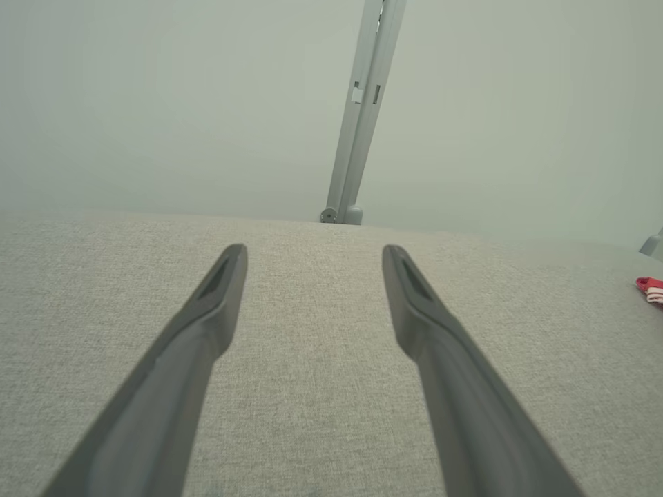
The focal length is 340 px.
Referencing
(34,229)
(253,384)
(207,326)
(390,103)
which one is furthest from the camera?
(390,103)

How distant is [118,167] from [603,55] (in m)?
1.020

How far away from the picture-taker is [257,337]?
0.776ft

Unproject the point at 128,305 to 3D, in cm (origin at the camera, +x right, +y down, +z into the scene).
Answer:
(-14.9, 4.2, 23.6)

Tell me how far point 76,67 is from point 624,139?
46.76 inches

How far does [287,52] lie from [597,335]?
586 mm

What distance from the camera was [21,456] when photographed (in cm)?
14.7

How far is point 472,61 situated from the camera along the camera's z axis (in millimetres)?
662

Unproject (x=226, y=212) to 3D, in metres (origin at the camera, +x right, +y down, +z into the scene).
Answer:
(-0.226, -0.077, 0.706)

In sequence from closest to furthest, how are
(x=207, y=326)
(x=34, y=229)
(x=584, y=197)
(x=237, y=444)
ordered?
(x=207, y=326) → (x=237, y=444) → (x=34, y=229) → (x=584, y=197)

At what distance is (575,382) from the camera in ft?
0.861

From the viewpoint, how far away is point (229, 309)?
81mm

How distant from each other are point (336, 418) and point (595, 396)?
197 mm

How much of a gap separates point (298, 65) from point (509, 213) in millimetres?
643

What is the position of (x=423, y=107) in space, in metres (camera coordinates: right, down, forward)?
(0.186, -0.289, 0.692)

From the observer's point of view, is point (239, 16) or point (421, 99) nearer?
point (239, 16)

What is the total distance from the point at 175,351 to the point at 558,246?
0.565 meters

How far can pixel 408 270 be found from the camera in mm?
96

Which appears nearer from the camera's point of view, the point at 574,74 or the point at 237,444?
the point at 237,444

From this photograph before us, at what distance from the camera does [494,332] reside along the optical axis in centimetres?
29.1

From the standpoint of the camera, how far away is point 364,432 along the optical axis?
0.197 meters

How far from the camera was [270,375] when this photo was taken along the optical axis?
8.41 inches

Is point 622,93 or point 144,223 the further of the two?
point 622,93
